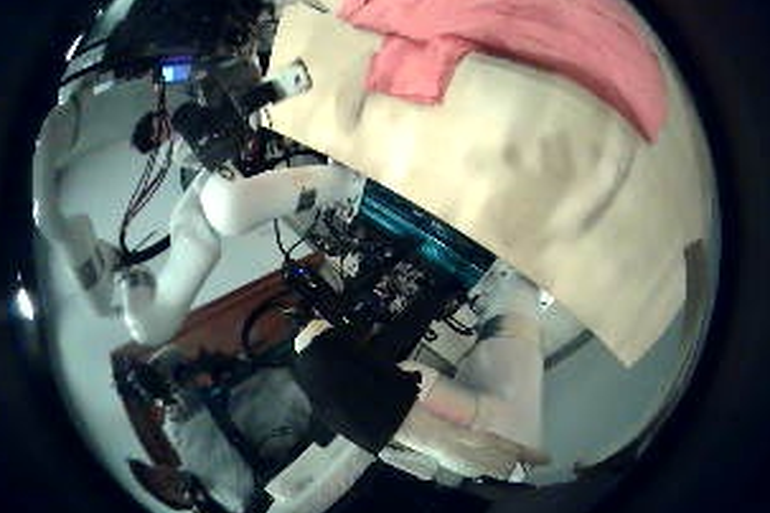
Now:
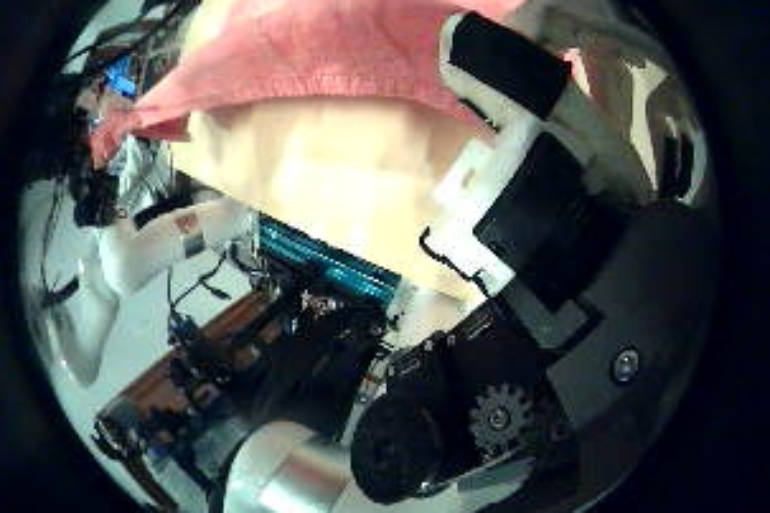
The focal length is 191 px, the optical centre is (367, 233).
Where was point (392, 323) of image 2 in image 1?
[471, 303]
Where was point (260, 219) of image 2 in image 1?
[365, 187]
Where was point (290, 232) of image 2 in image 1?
[394, 204]
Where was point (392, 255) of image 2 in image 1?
[498, 240]
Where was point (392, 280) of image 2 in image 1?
[482, 263]
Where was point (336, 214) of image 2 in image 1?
[458, 197]
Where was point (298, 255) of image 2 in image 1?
[397, 227]
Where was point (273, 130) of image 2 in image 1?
[409, 113]
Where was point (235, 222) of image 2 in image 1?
[344, 186]
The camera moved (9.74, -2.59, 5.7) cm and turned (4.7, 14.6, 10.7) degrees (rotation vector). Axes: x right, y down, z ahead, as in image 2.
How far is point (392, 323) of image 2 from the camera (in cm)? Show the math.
Same point in image 1: (471, 303)
Lens distortion: too large to triangulate
Estimated depth ≈ 33.1 cm
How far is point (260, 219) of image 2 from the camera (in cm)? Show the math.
Same point in image 1: (365, 187)
Lens distortion: too large to triangulate
Estimated depth ≈ 38.2 cm
